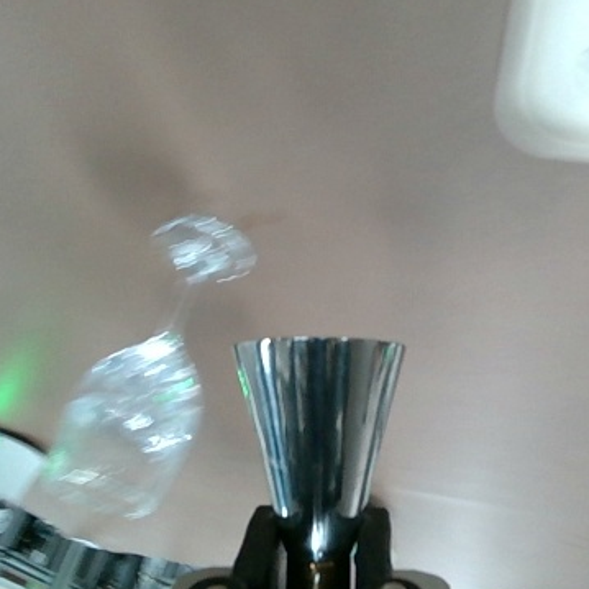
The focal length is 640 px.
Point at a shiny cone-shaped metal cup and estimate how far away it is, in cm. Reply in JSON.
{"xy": [319, 394], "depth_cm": 13.3}
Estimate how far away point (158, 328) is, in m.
0.595
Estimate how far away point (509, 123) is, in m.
0.336
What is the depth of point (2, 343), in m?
0.684
